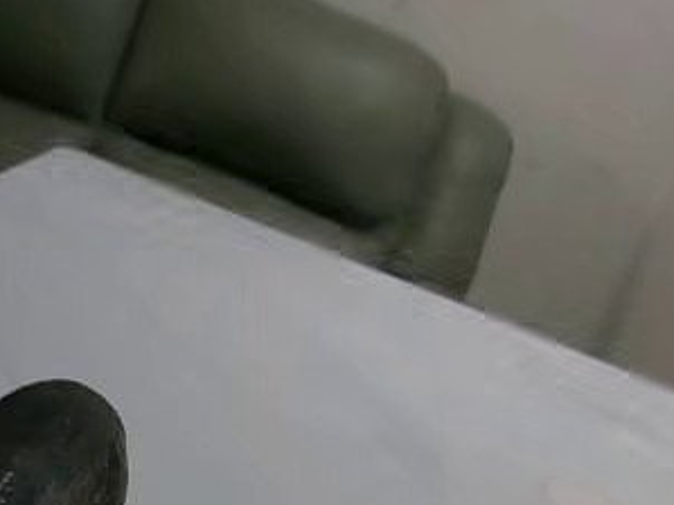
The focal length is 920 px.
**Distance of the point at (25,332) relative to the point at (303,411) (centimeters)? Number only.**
13.4

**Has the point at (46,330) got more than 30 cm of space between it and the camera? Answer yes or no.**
yes

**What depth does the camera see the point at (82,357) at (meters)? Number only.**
0.403

